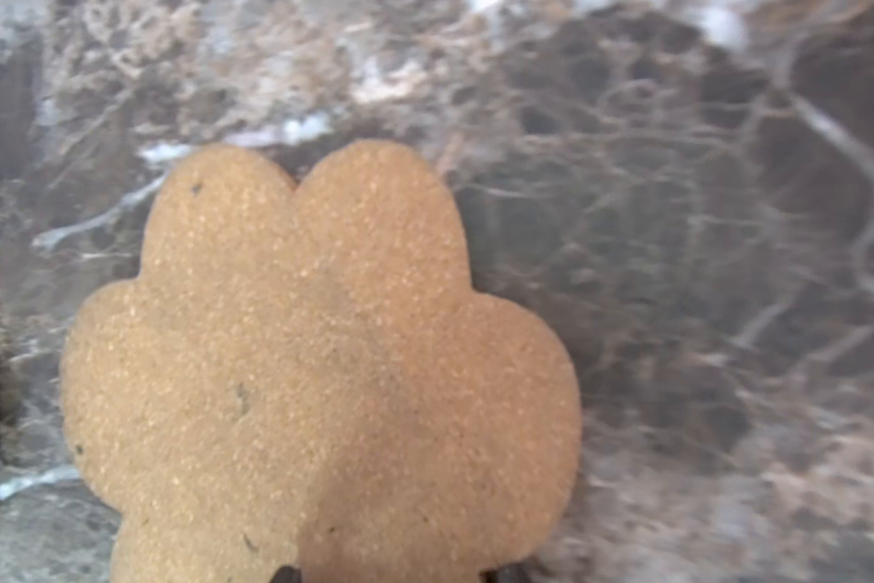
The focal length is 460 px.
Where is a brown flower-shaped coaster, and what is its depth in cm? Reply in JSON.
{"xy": [319, 411], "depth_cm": 9.5}
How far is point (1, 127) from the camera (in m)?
0.117
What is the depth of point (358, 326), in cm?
9.3
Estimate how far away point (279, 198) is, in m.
0.096
